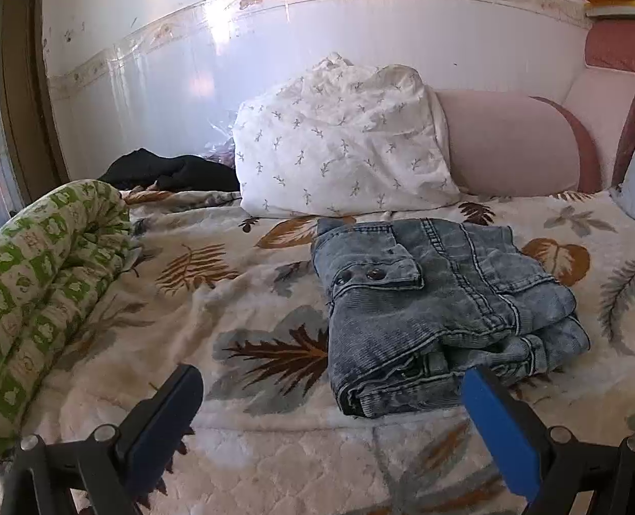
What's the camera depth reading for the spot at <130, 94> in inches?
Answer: 31.9
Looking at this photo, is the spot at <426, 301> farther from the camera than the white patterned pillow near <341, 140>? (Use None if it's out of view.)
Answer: no
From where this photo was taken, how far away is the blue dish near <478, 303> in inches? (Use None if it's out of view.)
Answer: None
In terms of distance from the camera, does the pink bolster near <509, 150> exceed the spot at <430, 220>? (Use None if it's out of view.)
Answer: yes
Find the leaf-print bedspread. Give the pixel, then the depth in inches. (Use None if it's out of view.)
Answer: <285, 476>, 6.5 in
